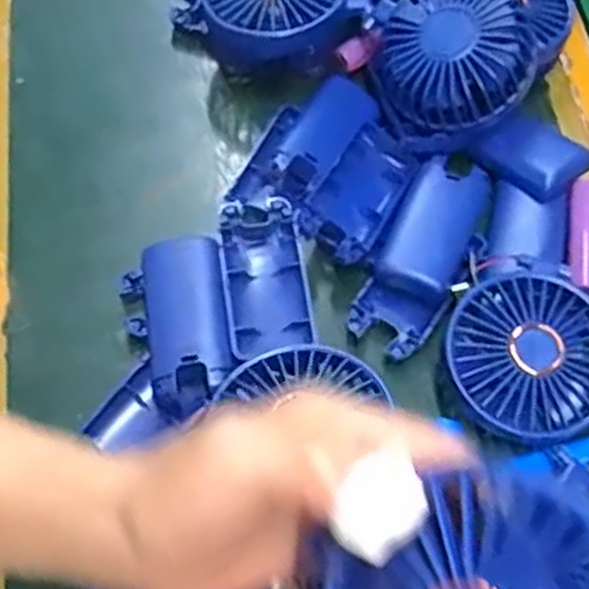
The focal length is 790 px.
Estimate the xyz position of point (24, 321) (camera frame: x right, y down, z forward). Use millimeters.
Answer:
(-152, 15, 446)

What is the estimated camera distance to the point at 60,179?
19.70 inches

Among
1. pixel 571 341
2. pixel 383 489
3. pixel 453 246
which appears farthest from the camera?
pixel 453 246

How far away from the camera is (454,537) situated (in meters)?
0.20

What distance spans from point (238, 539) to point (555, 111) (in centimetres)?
41.5

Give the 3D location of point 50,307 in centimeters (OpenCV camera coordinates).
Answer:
(-13.7, 0.8, 44.6)

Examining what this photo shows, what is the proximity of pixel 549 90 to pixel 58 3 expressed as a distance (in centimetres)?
35.2

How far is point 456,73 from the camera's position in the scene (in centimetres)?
45.8

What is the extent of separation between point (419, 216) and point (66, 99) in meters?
0.25

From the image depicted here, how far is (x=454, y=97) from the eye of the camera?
46.3 cm

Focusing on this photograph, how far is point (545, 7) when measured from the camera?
0.52 meters

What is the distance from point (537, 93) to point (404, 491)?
415 mm

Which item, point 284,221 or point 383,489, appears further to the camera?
point 284,221

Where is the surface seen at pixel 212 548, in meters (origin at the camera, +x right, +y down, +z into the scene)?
(-0.025, 0.076, 0.234)

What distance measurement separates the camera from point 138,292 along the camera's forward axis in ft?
1.45

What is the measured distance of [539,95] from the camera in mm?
547

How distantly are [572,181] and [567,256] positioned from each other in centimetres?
4.5

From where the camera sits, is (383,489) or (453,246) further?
(453,246)

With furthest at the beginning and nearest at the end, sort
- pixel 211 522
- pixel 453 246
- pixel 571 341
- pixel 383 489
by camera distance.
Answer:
pixel 453 246
pixel 571 341
pixel 211 522
pixel 383 489

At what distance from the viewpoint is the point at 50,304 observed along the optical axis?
0.45 m

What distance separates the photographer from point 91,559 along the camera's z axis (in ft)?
0.82

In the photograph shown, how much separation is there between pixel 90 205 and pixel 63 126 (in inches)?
2.86
